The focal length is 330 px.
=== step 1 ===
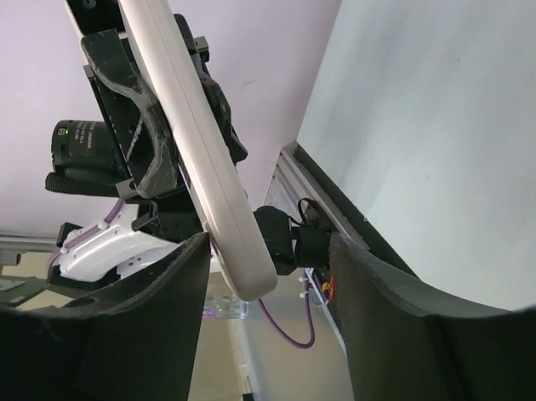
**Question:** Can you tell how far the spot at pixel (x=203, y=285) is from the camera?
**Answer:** 12.9 cm

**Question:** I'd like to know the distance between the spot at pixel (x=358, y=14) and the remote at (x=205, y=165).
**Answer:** 52.1 cm

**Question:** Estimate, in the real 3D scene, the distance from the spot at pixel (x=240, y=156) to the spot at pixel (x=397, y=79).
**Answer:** 31.8 cm

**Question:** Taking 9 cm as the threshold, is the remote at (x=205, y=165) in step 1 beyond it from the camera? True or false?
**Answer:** true

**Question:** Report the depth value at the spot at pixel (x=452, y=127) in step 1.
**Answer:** 33.8 cm

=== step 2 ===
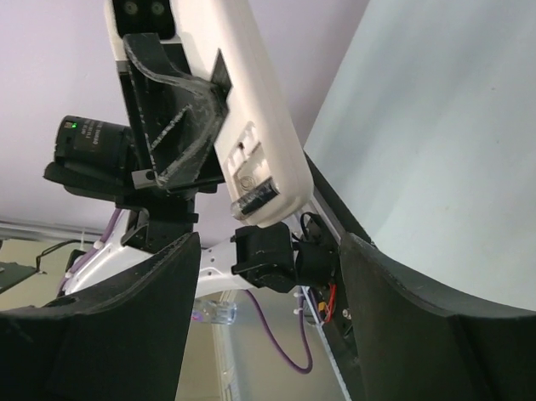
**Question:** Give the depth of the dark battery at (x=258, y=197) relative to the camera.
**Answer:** 13.3 cm

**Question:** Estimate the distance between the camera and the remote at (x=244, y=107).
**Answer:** 12.6 cm

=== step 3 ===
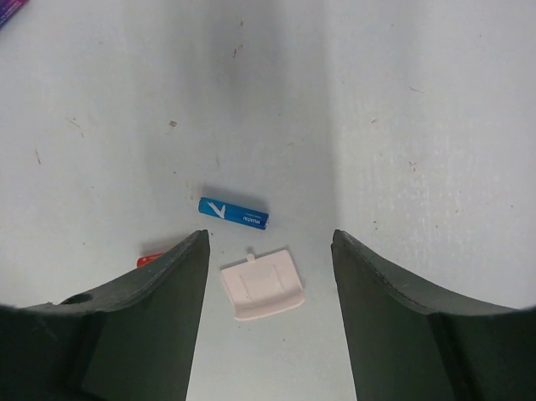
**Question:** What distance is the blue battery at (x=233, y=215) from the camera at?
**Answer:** 20.1 cm

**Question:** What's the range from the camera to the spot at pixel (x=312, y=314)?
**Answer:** 21.2 cm

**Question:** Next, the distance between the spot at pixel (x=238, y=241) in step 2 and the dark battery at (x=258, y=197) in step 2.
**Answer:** 32.5 cm

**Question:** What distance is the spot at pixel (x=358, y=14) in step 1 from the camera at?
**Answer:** 52.5 cm

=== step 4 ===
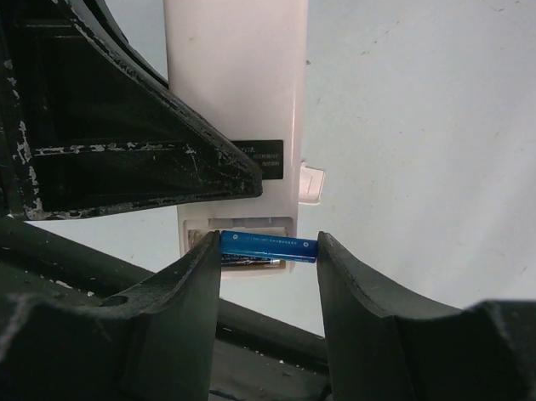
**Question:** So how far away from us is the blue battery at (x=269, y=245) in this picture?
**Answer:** 14.5 cm

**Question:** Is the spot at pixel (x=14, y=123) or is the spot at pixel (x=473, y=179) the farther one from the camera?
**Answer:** the spot at pixel (x=473, y=179)

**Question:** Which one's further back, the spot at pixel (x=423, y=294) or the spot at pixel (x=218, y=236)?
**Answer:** the spot at pixel (x=423, y=294)

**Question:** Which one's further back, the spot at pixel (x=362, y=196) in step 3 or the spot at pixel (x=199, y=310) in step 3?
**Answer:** the spot at pixel (x=362, y=196) in step 3

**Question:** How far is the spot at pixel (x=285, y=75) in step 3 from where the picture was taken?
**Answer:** 18.9 cm

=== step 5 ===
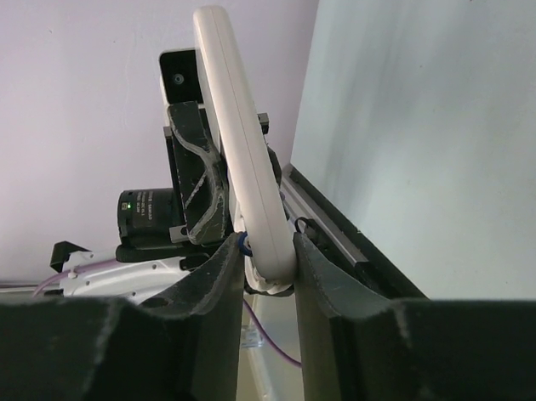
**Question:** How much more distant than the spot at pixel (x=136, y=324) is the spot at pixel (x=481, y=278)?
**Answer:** 23.8 cm

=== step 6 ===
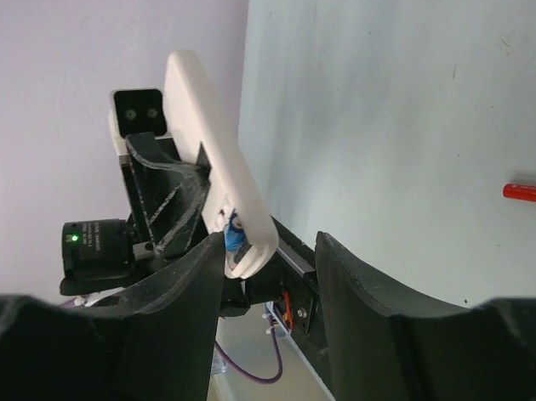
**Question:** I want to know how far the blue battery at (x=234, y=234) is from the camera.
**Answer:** 16.3 cm

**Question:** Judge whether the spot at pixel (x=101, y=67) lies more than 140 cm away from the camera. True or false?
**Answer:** false

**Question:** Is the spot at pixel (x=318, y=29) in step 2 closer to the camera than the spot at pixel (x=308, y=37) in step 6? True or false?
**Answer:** false

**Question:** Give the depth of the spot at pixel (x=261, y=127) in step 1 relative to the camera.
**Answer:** 71.8 cm

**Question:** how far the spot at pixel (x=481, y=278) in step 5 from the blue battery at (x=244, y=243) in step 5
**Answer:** 24.7 cm

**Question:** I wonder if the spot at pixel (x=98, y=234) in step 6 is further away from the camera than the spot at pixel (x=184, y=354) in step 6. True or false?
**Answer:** true

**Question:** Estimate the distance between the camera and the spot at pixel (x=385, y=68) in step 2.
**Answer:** 48.1 cm

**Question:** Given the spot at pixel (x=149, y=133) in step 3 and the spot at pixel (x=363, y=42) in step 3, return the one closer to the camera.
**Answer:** the spot at pixel (x=363, y=42) in step 3

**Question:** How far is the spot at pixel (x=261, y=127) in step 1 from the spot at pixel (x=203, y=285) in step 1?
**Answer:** 61.9 cm

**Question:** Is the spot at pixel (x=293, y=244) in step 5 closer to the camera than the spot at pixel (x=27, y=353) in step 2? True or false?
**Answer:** false

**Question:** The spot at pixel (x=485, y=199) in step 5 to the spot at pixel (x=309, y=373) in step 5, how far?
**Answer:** 25.8 cm

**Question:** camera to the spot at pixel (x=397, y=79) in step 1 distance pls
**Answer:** 42.5 cm

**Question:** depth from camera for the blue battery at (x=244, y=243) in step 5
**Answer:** 12.8 cm

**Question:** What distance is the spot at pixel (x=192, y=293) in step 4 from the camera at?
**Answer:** 9.0 cm

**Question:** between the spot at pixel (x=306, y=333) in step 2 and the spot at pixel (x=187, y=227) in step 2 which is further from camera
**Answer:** the spot at pixel (x=306, y=333) in step 2

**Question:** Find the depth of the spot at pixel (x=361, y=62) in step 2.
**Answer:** 54.2 cm

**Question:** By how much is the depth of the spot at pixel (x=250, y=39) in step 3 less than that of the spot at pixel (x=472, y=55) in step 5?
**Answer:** 10.1 cm

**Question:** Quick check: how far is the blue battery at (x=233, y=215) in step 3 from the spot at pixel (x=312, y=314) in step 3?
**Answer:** 8.2 cm

